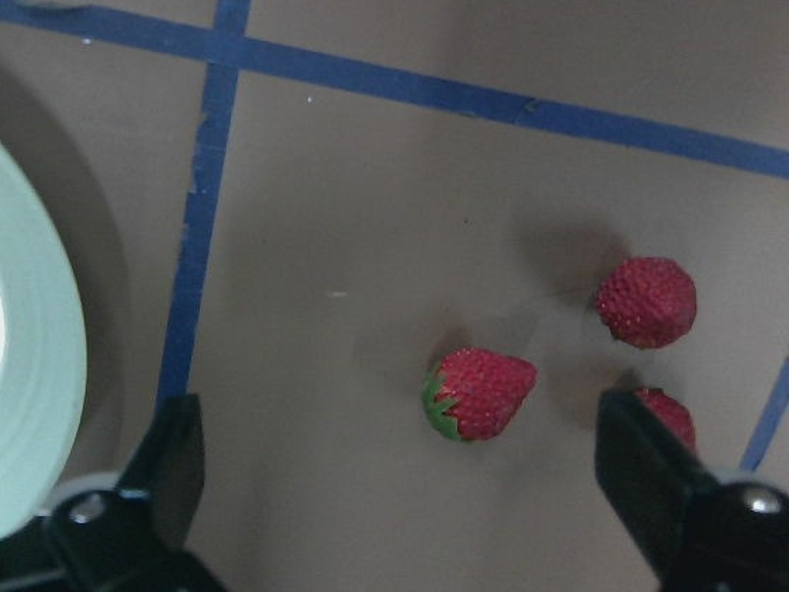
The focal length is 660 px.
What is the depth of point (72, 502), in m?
0.099
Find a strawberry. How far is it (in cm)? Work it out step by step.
Location: (474, 388)
Edge pixels: (444, 435), (496, 355)
Apparent size = √((496 - 444)² + (435 - 355)²) = 95 px
Physical size ≈ 3.3 cm
Distance = focal length · physical size / apparent size = 660 · 3.3 / 95 = 22.9 cm
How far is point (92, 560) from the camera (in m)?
0.087
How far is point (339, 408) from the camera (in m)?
0.246
